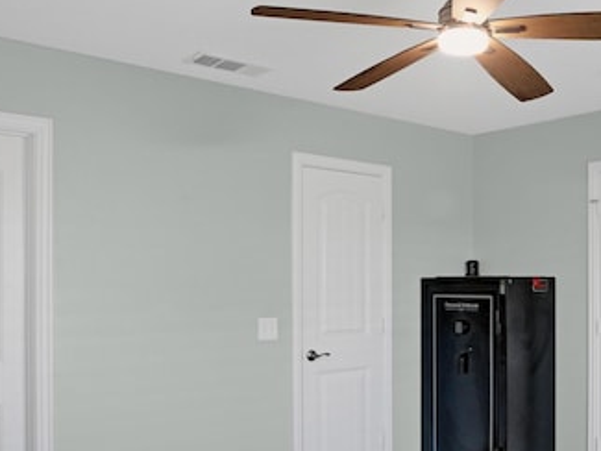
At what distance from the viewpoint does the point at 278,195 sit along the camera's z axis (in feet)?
13.1

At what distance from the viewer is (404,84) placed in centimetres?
371

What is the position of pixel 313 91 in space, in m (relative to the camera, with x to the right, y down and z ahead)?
(0.09, -0.73, 3.94)

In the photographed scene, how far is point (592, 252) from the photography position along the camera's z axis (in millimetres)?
4039

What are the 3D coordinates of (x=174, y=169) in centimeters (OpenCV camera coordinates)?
(-61, -27, 365)

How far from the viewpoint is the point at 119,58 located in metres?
3.50

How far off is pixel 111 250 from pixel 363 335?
1.61m

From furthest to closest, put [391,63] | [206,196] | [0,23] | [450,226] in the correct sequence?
1. [450,226]
2. [206,196]
3. [0,23]
4. [391,63]

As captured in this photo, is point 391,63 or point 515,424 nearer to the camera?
point 391,63

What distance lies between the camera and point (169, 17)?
296 centimetres

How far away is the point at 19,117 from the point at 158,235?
30.5 inches

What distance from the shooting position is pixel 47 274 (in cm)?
327

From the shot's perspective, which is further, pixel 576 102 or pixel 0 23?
pixel 576 102

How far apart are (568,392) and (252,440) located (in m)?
2.00

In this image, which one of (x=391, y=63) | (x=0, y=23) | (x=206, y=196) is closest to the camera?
(x=391, y=63)

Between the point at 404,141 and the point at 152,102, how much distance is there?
168 cm

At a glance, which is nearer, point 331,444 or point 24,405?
point 24,405

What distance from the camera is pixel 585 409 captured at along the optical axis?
4.02 meters

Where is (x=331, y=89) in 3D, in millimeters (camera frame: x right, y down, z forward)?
(187, -736, 3882)

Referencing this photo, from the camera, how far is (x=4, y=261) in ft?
10.6

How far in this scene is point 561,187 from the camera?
168 inches

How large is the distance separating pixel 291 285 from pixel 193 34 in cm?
148

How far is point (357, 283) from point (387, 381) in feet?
2.23
